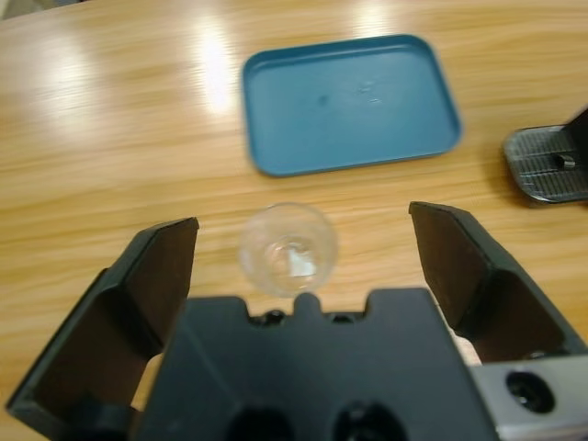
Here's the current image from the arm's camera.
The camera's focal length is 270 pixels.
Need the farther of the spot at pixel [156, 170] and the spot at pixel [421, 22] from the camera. The spot at pixel [421, 22].
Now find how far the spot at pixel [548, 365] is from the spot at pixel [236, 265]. 25.3 centimeters.
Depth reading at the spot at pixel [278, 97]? 32.7 centimeters.
